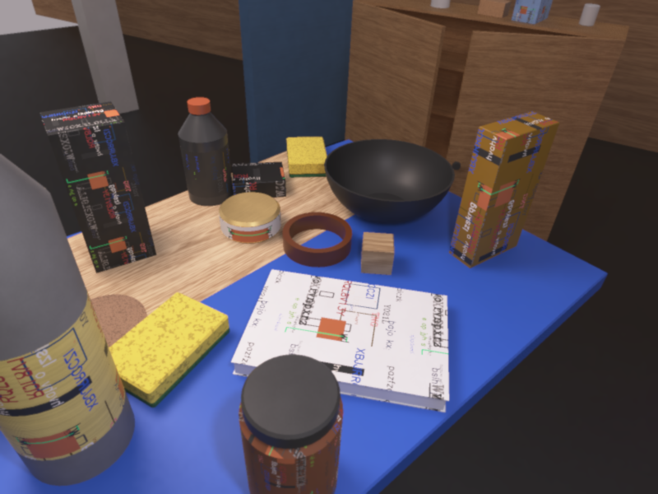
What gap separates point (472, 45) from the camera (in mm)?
1301

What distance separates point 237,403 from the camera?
447 millimetres

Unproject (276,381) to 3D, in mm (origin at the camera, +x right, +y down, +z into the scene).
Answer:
(-36, 92, 323)

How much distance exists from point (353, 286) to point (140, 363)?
24.2cm

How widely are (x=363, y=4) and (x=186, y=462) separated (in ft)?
4.974

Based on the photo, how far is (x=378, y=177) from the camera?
0.765 metres

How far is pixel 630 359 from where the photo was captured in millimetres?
1402

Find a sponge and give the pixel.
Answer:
[167, 347]

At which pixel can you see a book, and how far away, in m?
[354,336], 0.492 m

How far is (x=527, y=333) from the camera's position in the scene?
1.737 ft

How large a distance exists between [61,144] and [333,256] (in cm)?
32.7

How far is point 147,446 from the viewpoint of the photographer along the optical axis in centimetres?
40.9

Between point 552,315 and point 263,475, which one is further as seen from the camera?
point 552,315

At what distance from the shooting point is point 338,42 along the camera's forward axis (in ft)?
7.185

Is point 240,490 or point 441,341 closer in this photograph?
point 240,490

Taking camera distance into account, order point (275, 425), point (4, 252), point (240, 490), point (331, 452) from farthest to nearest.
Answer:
1. point (240, 490)
2. point (331, 452)
3. point (275, 425)
4. point (4, 252)

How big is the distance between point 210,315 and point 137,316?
0.298 ft

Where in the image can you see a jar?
[291,426]

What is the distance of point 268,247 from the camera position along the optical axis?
2.092 feet

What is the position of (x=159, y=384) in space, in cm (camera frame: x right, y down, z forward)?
(-15.5, 12.6, 43.3)
